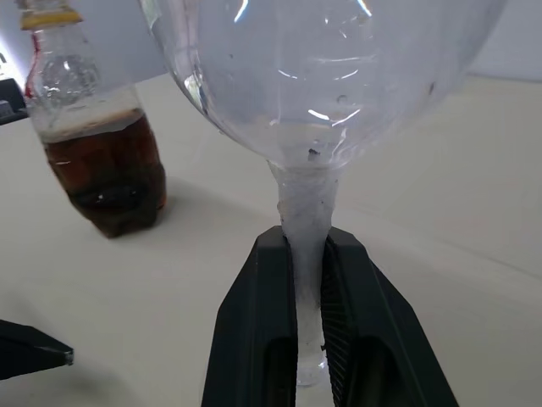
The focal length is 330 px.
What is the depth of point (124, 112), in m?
0.227
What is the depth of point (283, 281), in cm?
6.6
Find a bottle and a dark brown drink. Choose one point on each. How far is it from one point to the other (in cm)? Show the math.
Bottle: at (87, 114), depth ≈ 21.6 cm
Dark brown drink: at (106, 164), depth ≈ 23.1 cm
Offset across the image ≈ 3.2 cm
Depth offset = 23.1 - 21.6 = 1.5 cm
Straight-line distance = √(offset across the image² + depth offset²) = √(3.2² + 1.5²) = 3.5 cm
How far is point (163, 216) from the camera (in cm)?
28.8
